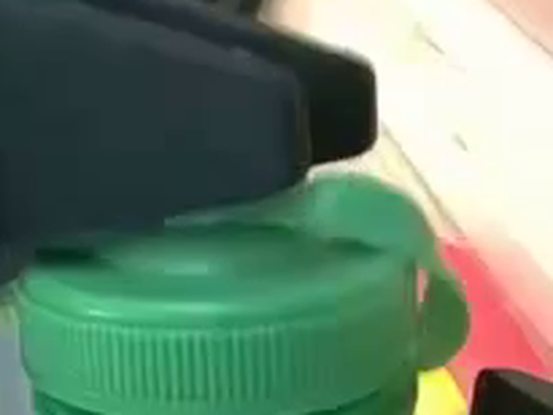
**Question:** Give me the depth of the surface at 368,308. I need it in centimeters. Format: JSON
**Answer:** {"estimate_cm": 9.1}

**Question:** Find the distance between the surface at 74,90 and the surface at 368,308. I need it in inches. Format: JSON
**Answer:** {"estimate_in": 1.5}

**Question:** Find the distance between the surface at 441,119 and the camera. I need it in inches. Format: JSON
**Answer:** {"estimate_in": 17.2}

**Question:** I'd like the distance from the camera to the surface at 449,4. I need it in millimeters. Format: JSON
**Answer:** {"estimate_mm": 447}

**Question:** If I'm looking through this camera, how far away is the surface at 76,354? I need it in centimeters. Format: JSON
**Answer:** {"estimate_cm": 8.9}

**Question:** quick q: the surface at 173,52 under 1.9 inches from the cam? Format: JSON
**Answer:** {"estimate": false}

